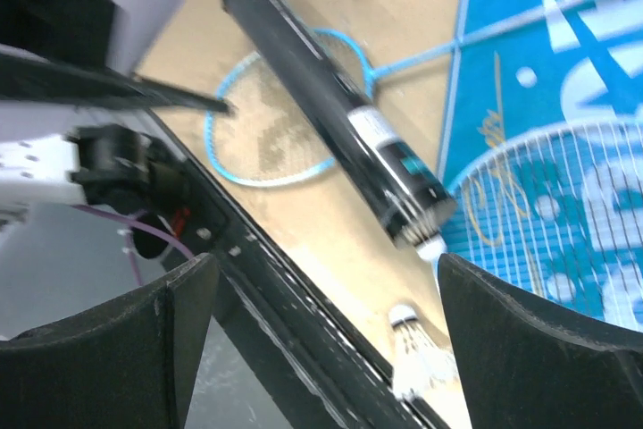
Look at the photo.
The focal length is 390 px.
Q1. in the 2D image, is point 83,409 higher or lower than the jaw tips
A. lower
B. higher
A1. A

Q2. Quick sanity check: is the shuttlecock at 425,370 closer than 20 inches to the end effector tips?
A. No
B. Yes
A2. B

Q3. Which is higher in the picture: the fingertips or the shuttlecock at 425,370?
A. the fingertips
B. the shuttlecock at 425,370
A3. A

